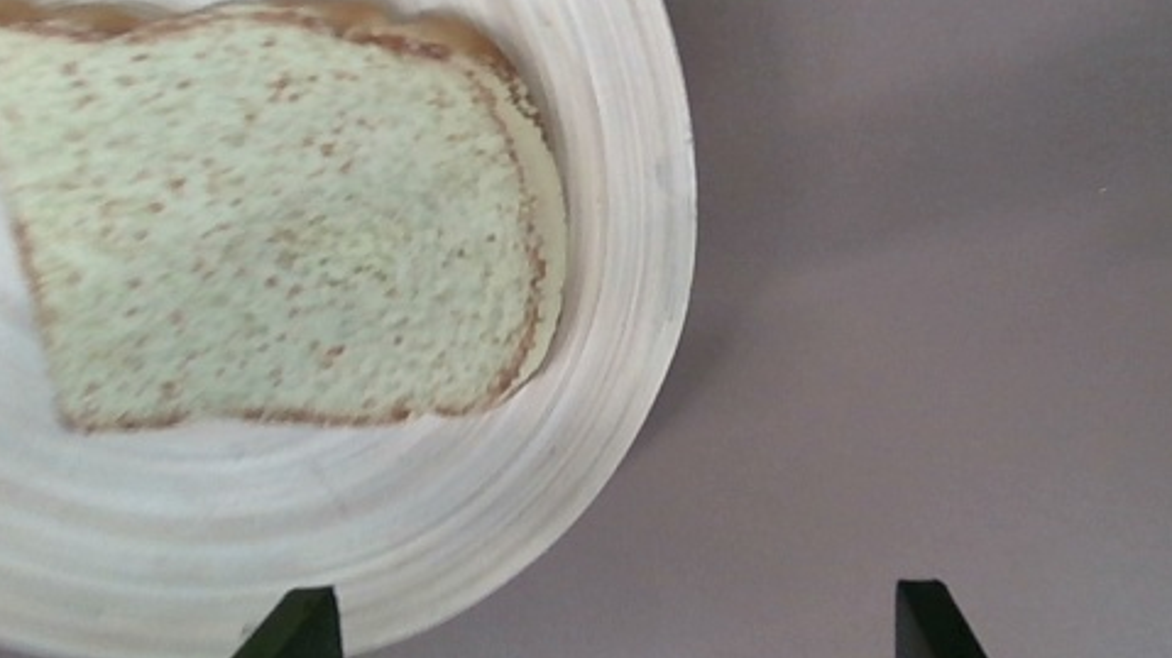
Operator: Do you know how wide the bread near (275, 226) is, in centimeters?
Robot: Approximately 14.2 centimeters.
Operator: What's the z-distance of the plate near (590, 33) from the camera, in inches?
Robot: That's 8.5 inches.
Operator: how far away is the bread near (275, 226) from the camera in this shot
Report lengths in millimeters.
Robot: 239 millimeters or so.
